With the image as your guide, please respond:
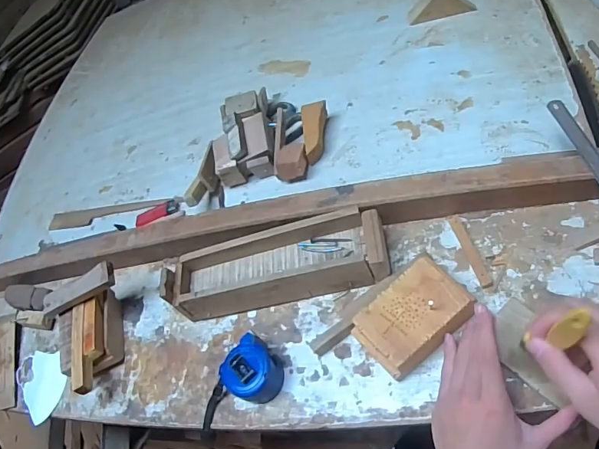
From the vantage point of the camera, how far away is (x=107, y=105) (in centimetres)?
101.8

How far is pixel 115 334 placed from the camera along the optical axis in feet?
1.978

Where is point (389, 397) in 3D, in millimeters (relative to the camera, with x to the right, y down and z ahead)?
(83, 170, 437)

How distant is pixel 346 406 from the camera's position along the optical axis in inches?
17.70

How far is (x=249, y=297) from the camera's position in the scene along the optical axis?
52.6cm

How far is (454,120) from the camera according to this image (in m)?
0.605

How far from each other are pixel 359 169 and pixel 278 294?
0.201 meters

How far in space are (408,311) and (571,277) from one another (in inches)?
6.95

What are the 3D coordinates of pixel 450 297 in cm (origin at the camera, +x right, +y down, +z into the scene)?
(14.2, 7.0, 42.6)

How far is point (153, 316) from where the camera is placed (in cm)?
61.2

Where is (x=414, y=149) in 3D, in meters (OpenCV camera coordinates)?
(0.147, -0.098, 0.600)

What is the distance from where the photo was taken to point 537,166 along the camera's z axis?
456 mm

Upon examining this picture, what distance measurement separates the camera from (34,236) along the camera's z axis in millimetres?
845

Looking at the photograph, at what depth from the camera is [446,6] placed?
2.479 feet
